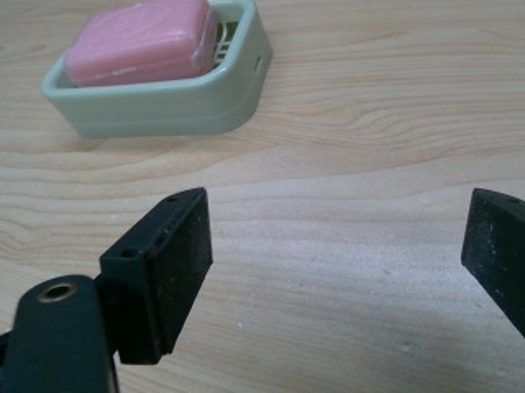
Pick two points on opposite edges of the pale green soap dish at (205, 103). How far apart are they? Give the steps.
Physical size: about 12.7 cm
Edge pixels: (69, 121), (271, 47)
Apparent size = sqrt((271 - 69)^2 + (121 - 47)^2) = 215 px
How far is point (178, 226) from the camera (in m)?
0.078
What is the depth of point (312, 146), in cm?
18.0
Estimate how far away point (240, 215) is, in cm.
16.5
